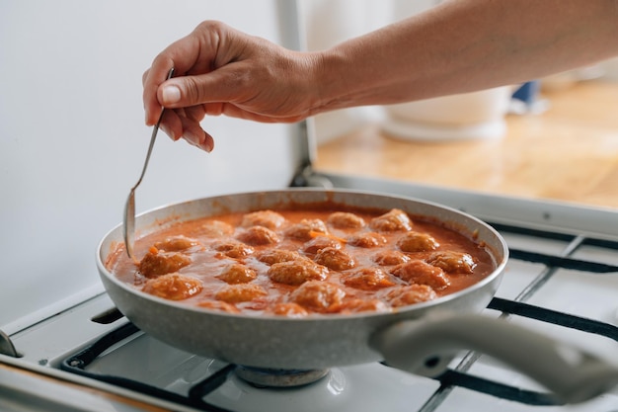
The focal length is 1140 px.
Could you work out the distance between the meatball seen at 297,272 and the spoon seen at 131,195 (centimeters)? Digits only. 13.6
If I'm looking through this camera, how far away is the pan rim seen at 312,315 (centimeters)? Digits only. 72.4
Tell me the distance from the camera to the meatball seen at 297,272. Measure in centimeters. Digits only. 79.0
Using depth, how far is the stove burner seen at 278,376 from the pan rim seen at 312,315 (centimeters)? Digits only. 6.2
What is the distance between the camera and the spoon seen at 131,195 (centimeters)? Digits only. 82.4
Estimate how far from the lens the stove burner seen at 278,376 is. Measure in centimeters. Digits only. 76.1
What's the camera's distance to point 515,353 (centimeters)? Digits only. 62.8
